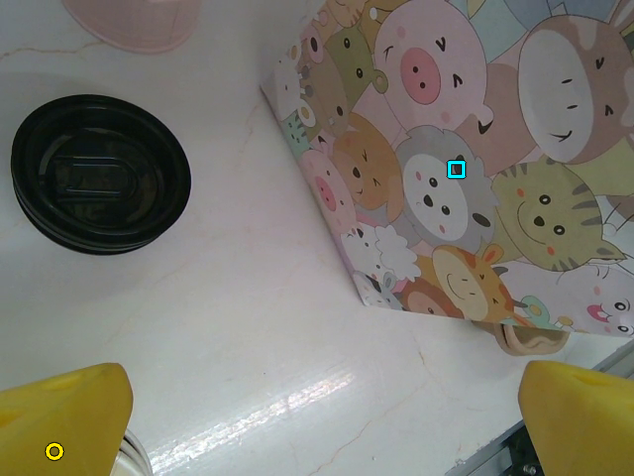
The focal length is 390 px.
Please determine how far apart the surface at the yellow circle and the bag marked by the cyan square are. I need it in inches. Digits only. 7.2
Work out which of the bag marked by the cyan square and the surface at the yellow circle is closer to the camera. surface at the yellow circle
